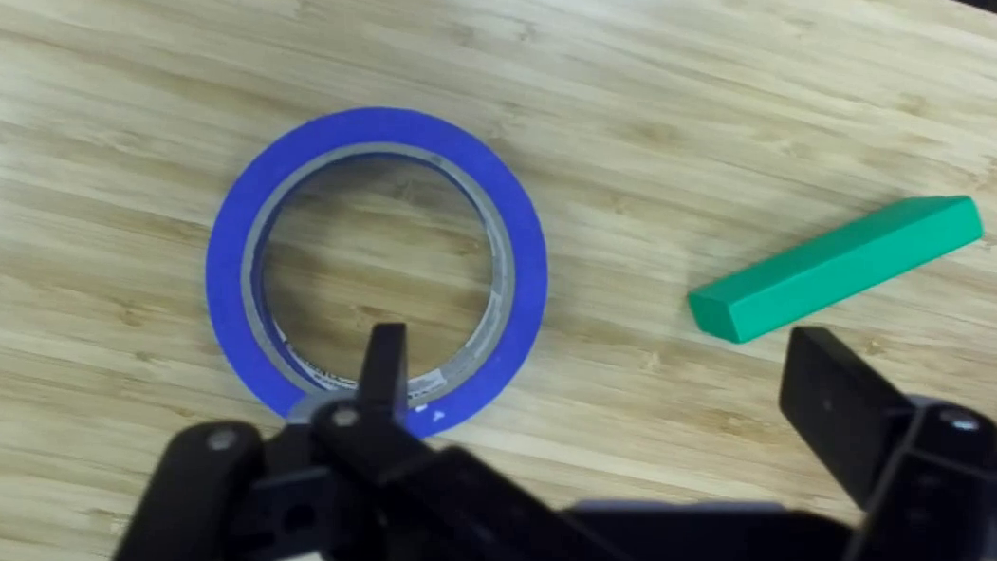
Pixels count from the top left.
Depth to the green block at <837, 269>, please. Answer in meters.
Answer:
0.221 meters
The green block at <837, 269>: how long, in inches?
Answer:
3.8 inches
